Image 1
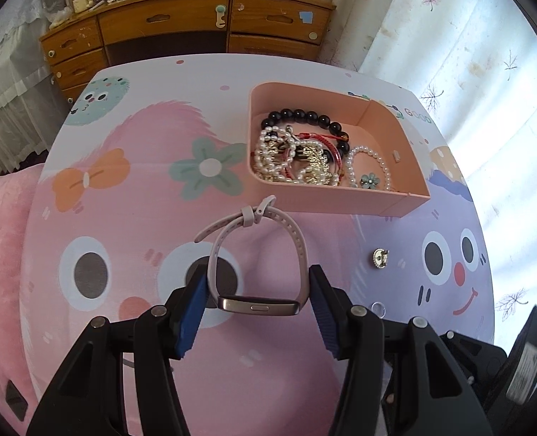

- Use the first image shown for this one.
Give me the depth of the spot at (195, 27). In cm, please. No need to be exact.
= 50
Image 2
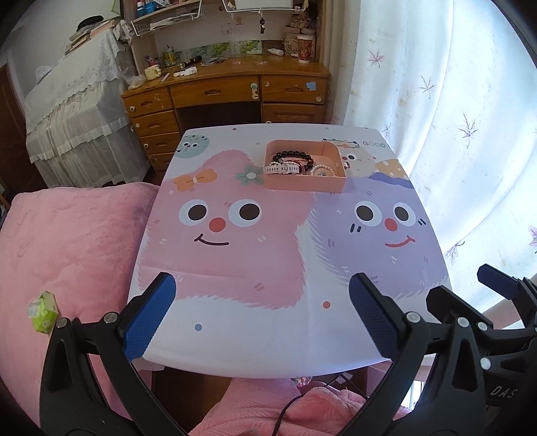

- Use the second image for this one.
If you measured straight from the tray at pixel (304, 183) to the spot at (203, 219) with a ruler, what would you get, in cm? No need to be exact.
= 23
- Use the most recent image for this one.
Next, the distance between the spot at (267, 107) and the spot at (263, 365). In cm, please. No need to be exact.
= 109
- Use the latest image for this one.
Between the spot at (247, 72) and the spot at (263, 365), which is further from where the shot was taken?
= spot at (247, 72)
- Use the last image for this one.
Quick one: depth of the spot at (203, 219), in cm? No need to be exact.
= 42
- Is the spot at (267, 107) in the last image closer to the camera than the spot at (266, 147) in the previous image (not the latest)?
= no
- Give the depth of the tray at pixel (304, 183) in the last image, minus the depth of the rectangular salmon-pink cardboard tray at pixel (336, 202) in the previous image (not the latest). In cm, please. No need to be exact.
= 25
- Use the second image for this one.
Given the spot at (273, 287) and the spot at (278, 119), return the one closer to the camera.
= spot at (273, 287)
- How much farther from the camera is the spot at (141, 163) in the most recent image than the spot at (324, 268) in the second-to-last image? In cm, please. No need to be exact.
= 116
